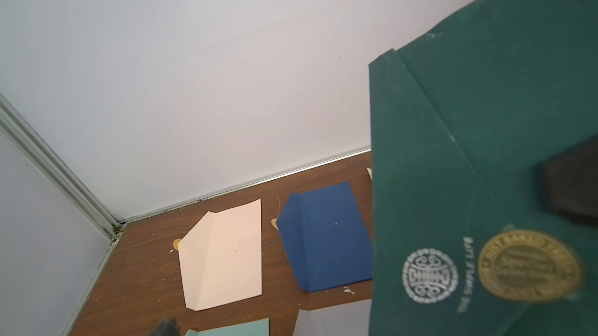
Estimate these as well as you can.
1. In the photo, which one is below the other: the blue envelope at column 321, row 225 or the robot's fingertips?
the robot's fingertips
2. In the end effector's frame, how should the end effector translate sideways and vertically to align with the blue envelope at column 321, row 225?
right: 0.061m, down: 0.189m
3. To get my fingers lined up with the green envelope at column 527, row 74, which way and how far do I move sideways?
right: 0.089m
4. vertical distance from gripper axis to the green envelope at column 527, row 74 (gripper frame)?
up: 0.078m
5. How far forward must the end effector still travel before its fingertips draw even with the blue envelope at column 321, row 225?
0.314m
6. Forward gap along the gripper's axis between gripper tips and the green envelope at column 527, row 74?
0.039m
